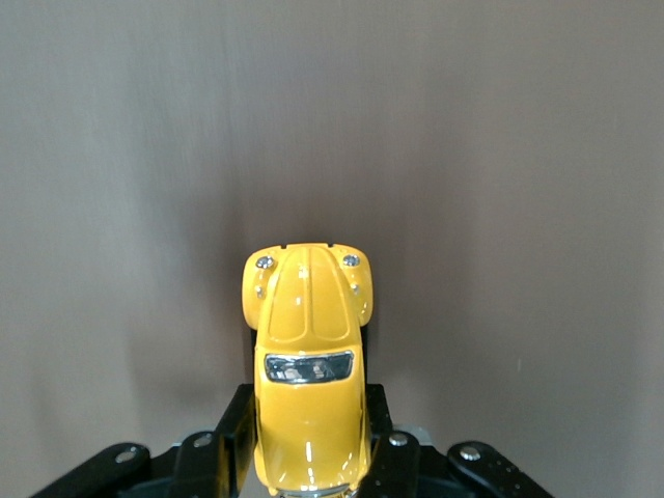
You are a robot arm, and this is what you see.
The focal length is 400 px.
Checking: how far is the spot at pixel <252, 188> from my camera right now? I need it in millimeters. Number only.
150
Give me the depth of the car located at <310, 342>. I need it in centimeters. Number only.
13.2
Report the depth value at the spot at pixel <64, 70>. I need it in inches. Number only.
5.2
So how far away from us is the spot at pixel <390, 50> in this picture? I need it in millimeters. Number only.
152
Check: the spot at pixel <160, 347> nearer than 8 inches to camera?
yes
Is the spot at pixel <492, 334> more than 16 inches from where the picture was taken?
no
